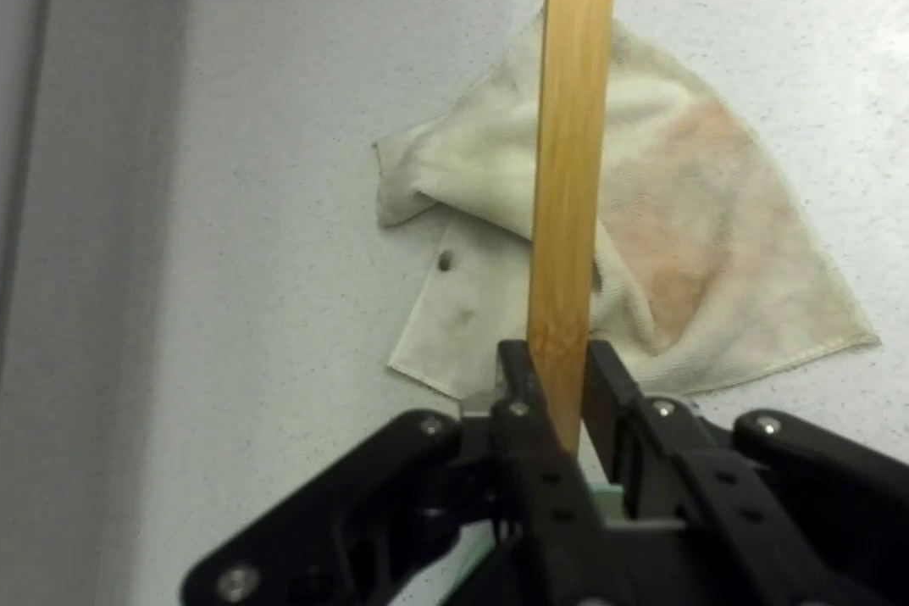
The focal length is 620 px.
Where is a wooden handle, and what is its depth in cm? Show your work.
Location: (560, 90)
Edge pixels: (534, 220), (595, 224)
Size in the image = sqrt((595 - 534)^2 + (224 - 220)^2) = 61 px
Real size: about 1.5 cm
Distance = focal length * real size / size in the image = 620 * 1.5 / 61 = 15.2 cm
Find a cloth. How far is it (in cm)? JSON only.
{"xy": [726, 303], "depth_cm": 33.1}
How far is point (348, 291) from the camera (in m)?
0.46
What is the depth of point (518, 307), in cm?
39.7
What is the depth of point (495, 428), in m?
0.12
